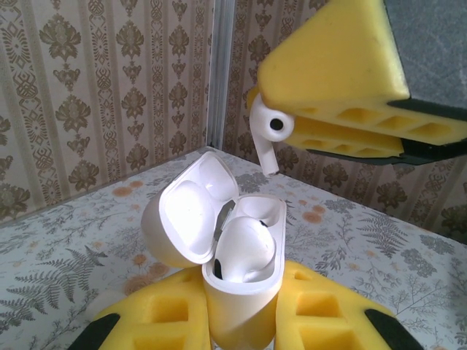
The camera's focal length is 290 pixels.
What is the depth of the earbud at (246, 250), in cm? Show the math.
True size ≈ 1.4 cm
Edges: (217, 244), (273, 256)
Apparent size = √((273 − 217)² + (256 − 244)²) = 57 px
Depth = focal length × true size ÷ apparent size = 290 × 1.4 ÷ 57 = 7.1 cm
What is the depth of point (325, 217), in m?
0.61
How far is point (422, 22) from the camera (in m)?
0.07
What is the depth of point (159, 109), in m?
0.73
